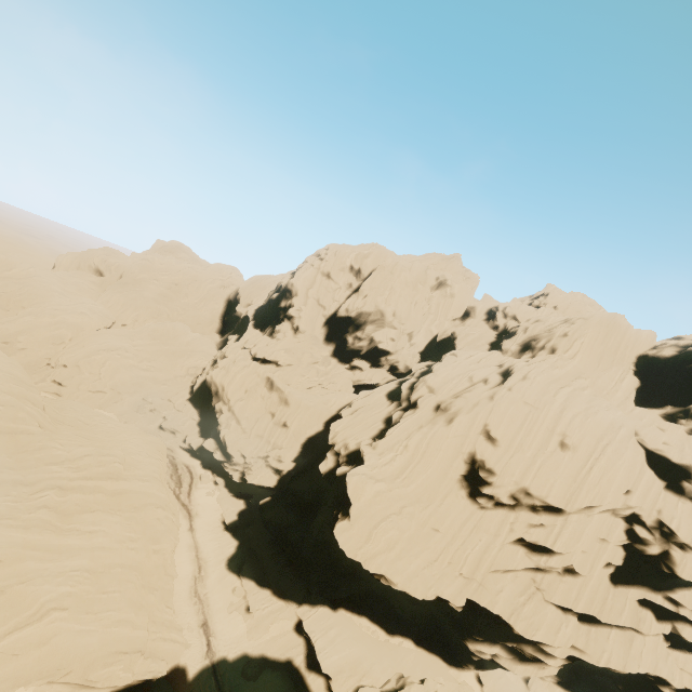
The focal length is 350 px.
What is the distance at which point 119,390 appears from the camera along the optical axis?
52625mm

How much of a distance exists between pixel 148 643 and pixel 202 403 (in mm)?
31479

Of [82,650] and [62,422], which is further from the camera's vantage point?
[62,422]

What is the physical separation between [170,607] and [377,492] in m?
20.2

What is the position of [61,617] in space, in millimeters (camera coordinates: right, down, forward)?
(-18103, 17278, 21984)

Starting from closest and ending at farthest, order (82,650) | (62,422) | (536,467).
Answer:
1. (82,650)
2. (536,467)
3. (62,422)

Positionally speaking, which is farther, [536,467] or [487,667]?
[487,667]

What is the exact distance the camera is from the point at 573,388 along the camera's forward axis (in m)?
33.6

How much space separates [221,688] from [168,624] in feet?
29.2

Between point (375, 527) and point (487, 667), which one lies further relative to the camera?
point (487, 667)

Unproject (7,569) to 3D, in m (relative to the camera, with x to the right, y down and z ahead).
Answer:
(-21.55, 14.20, 22.00)

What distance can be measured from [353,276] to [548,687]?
52973mm

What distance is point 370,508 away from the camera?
2888 cm

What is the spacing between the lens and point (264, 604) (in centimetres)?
3725

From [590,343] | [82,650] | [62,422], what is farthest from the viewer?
[590,343]

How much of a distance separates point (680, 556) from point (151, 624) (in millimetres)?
42664

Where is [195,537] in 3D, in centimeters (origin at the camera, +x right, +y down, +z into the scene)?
(-1828, 2326, 4194)

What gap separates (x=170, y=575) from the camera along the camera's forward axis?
3112 cm

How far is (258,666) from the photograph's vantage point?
33156 mm

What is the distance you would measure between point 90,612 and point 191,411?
32.0 metres

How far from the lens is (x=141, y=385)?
54.4 m

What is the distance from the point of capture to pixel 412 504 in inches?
1202

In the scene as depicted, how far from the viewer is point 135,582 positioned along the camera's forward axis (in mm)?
26797
